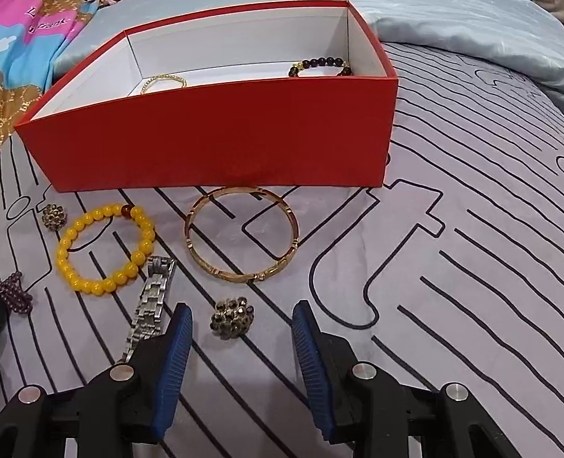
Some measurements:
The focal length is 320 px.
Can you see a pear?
No
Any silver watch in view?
Yes
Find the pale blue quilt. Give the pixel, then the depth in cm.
x=446, y=11, 33.8cm
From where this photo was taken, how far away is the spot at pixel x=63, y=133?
14.9cm
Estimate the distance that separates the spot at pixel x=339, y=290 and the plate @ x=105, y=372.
No plate in this image
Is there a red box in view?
Yes
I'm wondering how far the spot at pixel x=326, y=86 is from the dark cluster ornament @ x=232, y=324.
10.7cm
